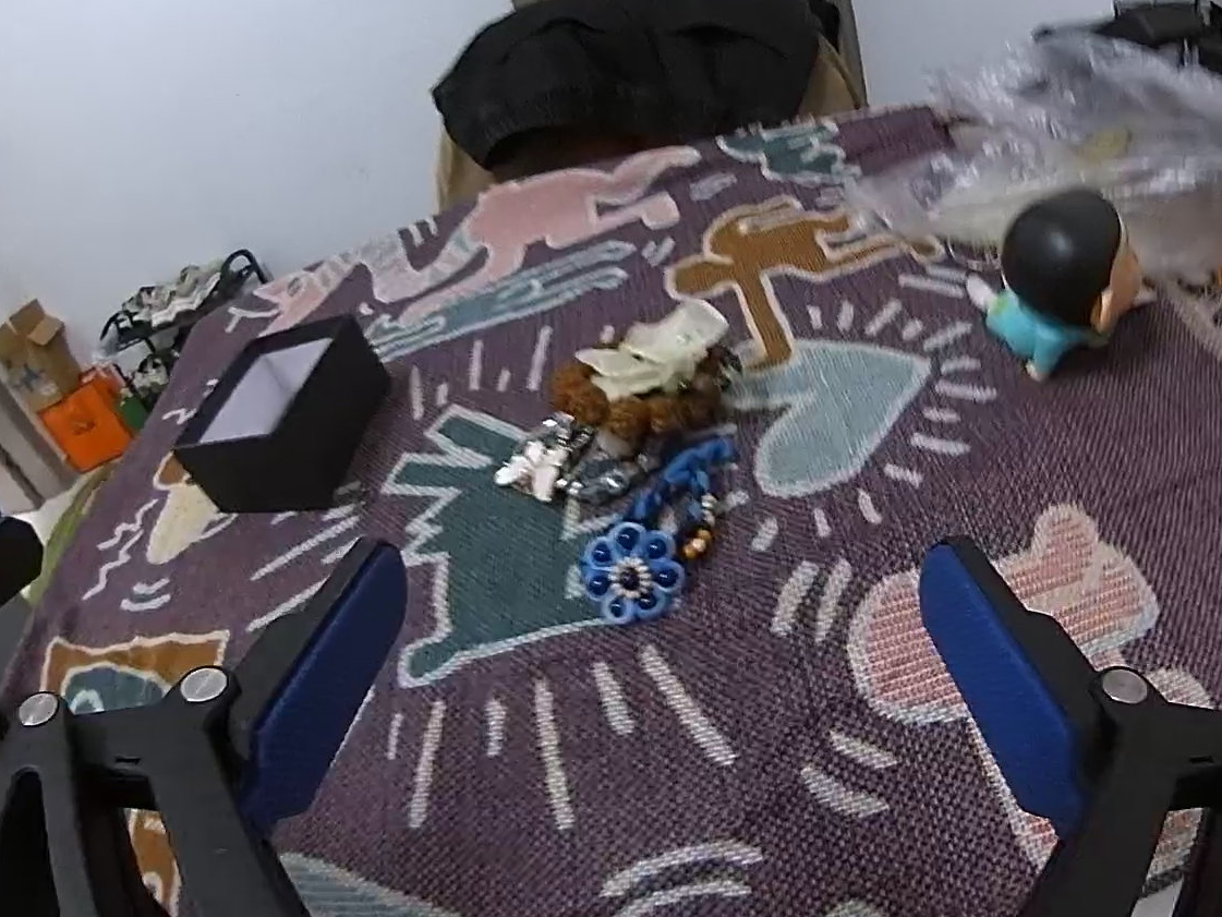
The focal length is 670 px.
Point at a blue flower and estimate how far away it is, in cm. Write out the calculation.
Location: (634, 575)
Edge pixels: (607, 532), (660, 614)
Span in the image = sqrt((660 - 607)^2 + (614 - 532)^2) = 98 px
Actual span ≈ 3.9 cm
Depth = focal length * actual span / span in the image = 670 * 3.9 / 98 = 26.7 cm
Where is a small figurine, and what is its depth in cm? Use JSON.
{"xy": [1071, 270], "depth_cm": 24.0}
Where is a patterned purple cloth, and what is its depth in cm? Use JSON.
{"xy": [737, 807], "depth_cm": 17.9}
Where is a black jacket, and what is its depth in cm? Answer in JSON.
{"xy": [701, 48], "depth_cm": 71.5}
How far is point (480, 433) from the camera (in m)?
0.367
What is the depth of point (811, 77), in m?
0.711
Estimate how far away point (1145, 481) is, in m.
0.222
